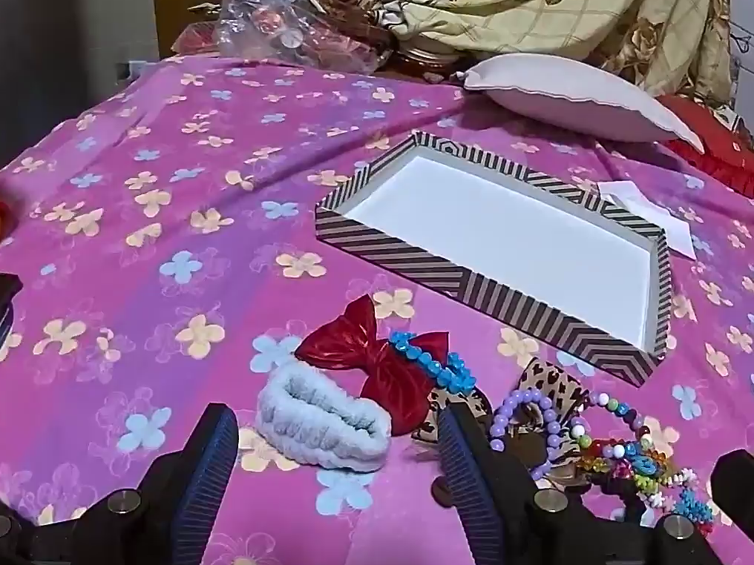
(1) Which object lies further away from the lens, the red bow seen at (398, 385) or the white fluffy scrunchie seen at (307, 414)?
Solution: red bow
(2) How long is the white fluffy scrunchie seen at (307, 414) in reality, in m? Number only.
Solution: 0.080
